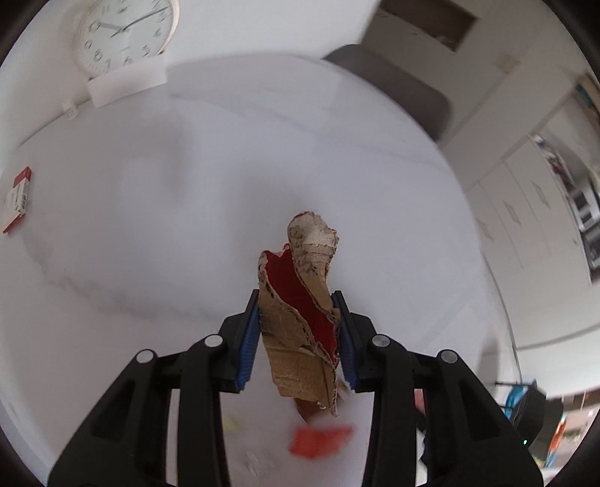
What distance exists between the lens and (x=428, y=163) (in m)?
0.49

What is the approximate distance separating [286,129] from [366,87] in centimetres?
39.5

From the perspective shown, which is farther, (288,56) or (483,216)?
(483,216)

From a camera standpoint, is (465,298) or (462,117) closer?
(465,298)

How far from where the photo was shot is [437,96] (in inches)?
20.76

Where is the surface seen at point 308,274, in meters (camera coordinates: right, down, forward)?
(0.006, 0.014, 0.107)

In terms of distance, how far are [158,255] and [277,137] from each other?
0.954 feet

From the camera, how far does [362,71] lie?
1.851 feet

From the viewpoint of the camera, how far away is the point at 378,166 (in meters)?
0.43

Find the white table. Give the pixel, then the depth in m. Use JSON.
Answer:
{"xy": [149, 187], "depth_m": 0.306}

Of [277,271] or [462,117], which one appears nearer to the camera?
[277,271]

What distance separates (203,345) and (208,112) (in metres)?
0.47

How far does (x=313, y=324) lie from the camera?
10.3 cm

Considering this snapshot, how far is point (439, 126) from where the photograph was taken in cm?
54.6

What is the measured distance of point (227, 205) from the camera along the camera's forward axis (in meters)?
0.32

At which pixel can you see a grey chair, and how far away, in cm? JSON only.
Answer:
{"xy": [397, 86], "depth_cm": 55.1}

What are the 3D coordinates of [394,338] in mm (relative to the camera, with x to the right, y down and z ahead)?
(148, 142, 304)

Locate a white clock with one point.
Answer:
(125,33)

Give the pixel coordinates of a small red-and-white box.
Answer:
(16, 198)

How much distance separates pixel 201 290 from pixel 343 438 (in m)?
0.28

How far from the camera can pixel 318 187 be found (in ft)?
1.23
